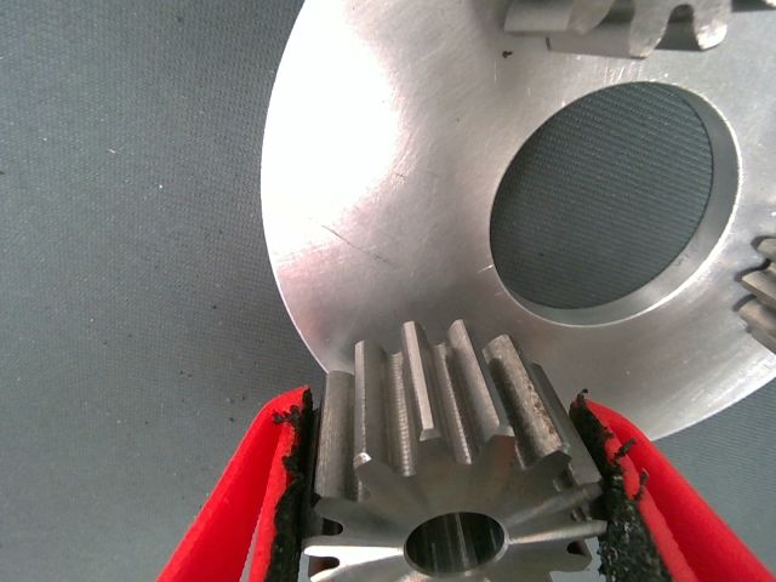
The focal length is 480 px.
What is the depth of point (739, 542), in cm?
6.2
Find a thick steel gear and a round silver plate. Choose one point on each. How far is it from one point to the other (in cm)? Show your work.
Thick steel gear: pixel (456, 473), depth ≈ 6.9 cm
Round silver plate: pixel (403, 108), depth ≈ 8.3 cm
Gap across the image ≈ 5.9 cm
Depth gap = 8.3 − 6.9 = 1.4 cm
Straight-line distance = √(gap across the image² + depth gap²) = √(5.9² + 1.4²) = 6.1 cm
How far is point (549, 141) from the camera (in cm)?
9.3
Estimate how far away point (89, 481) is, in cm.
12.8
